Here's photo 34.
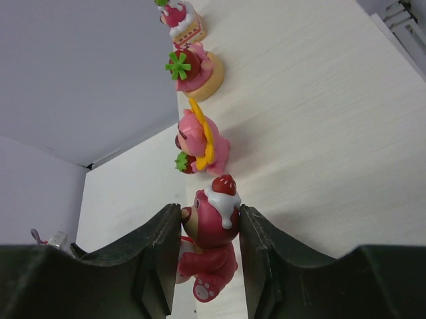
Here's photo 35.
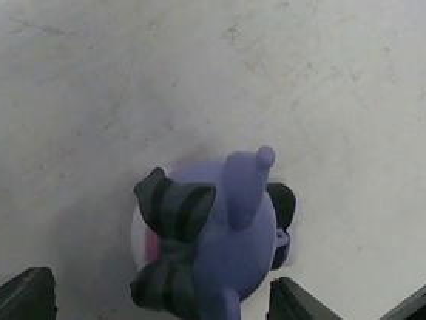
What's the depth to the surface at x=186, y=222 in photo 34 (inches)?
5.2 inches
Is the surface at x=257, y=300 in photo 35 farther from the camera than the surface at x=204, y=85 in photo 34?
no
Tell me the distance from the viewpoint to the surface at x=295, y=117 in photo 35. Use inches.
6.8 inches
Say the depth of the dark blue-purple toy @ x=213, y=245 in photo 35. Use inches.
5.0 inches
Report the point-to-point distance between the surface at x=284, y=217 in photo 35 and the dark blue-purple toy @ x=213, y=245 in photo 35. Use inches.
1.3 inches
